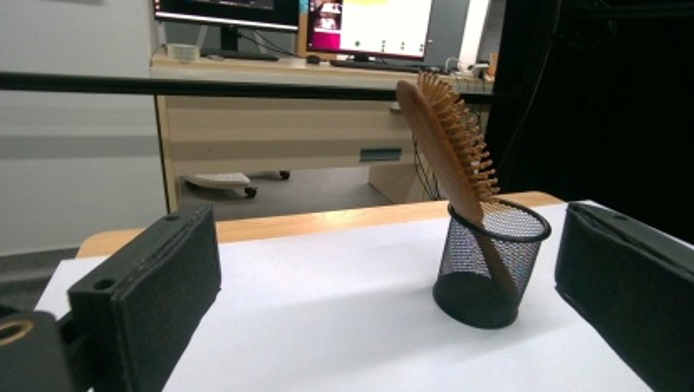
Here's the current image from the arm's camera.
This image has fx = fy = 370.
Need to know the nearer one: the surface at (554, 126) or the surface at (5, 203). Should be the surface at (5, 203).
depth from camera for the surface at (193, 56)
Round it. Roughly 125 cm from the viewpoint.
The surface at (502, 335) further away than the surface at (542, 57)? No.
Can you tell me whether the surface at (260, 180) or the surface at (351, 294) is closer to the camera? The surface at (351, 294), I think.
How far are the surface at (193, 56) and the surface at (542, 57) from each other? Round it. Just about 126 cm.
